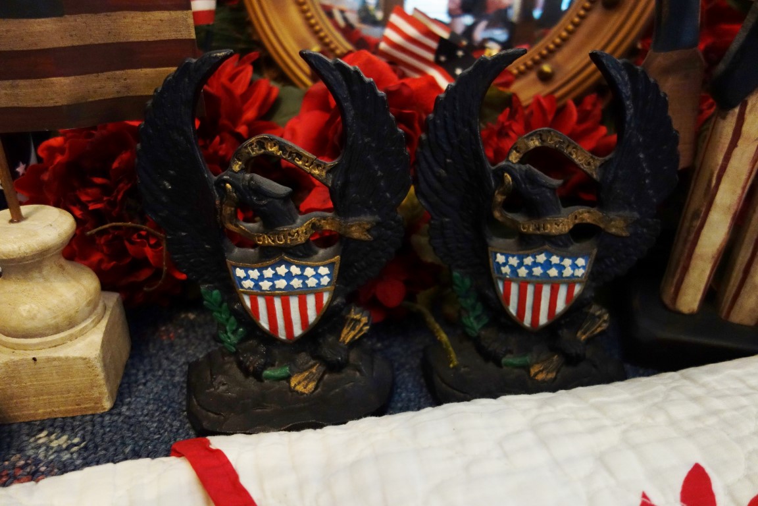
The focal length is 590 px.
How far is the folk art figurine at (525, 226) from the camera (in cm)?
30.6
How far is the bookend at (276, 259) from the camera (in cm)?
29.5
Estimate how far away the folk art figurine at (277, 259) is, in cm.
29.5
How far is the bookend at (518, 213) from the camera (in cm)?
30.6
